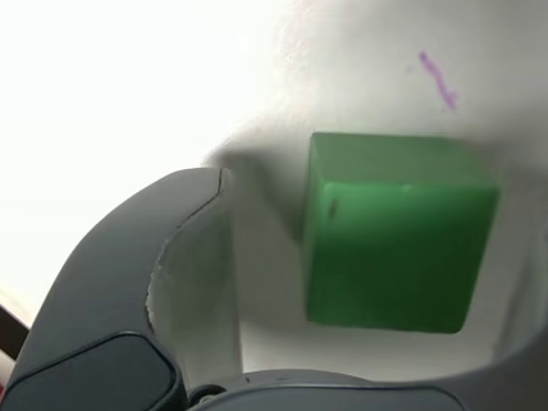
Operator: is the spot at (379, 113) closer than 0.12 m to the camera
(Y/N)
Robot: N
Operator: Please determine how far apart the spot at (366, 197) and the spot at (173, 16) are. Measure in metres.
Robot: 0.073
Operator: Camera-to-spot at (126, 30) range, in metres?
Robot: 0.138
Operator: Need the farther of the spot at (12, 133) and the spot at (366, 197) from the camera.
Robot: spot at (12, 133)
